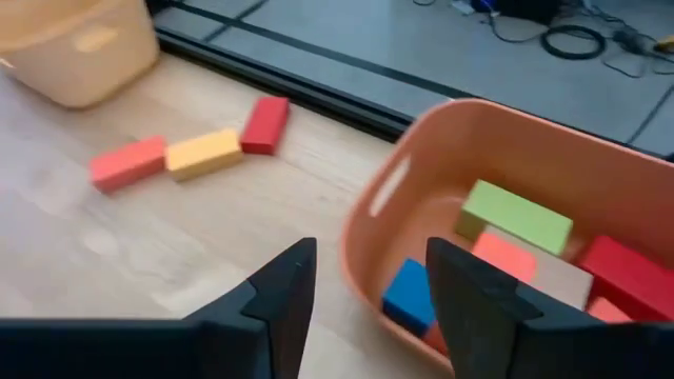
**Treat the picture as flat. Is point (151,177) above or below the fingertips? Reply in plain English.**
In the picture, point (151,177) is above the fingertips.

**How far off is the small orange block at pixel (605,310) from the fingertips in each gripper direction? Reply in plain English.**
I'd say 127 millimeters right, 63 millimeters down and 47 millimeters forward.

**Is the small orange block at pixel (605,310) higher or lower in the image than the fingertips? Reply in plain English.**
The small orange block at pixel (605,310) is lower in the image.

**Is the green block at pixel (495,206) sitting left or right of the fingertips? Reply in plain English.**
right

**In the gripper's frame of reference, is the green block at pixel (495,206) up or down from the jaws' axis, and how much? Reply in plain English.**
For the arm to point straight at the green block at pixel (495,206), its up/down shift in the gripper's own frame is 31 millimeters down.

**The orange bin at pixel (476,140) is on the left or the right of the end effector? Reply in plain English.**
I'm going with right.

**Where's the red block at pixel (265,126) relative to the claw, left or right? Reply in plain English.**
Confirmed: left.

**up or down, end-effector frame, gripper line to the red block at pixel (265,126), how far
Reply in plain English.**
3 millimeters up in the tool frame.

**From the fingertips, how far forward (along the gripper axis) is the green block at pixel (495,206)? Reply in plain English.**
Approx. 106 millimeters.

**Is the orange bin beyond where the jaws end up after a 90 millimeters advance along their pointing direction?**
yes

